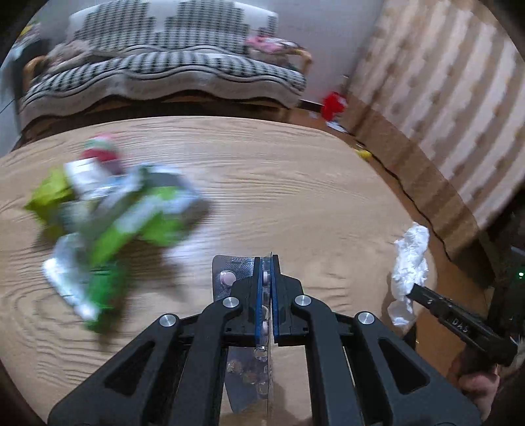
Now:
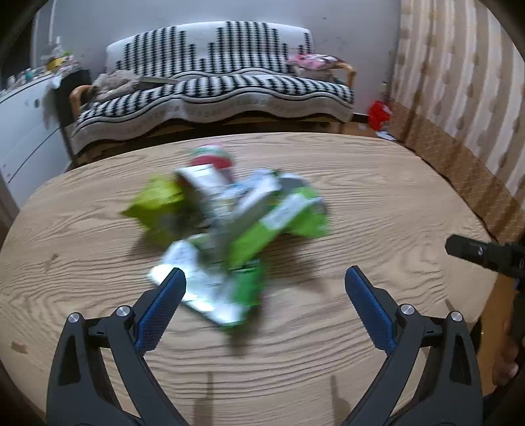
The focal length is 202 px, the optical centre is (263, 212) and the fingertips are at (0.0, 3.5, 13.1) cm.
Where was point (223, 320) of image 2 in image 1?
[84, 317]
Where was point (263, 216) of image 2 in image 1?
[117, 219]
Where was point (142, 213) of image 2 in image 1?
[38, 208]
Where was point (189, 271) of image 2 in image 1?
[67, 266]
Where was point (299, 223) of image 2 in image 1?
[150, 228]
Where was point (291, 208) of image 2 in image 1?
[143, 212]
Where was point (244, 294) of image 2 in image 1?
[97, 296]
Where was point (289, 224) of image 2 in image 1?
[141, 229]
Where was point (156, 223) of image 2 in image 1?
[50, 218]
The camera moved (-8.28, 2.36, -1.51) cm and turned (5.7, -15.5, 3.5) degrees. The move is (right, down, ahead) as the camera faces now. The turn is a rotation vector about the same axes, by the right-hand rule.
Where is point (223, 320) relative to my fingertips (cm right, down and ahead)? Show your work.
Match in image 1: (84, 317)
Lens distortion: too large to triangulate
Depth by eye ~ 14.2 cm
Right of the camera ~ -3.2 cm
Down from the camera ~ 8.7 cm
From the fingertips = (right, down, depth) - fingertips = (-3.2, 8.7, 14.2) - (0.0, 3.5, 13.1) = (-3.2, 5.2, 1.1) cm
Between the fingers? no
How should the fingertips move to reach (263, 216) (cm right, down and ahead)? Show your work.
Match in image 1: (117, 219)
Lens distortion: too large to triangulate
Depth by eye ~ 18.4 cm
Right of the camera = (x - centre x) * depth / focal length = (263 - 263) * 18.4 / 202 = 0.0 cm
Down from the camera = (y - centre y) * depth / focal length = (216 - 212) * 18.4 / 202 = 0.4 cm
From the fingertips = (right, down, depth) - fingertips = (0.0, 0.4, 18.4) - (0.0, 3.5, 13.1) = (0.0, -3.1, 5.3) cm
Between the fingers? no
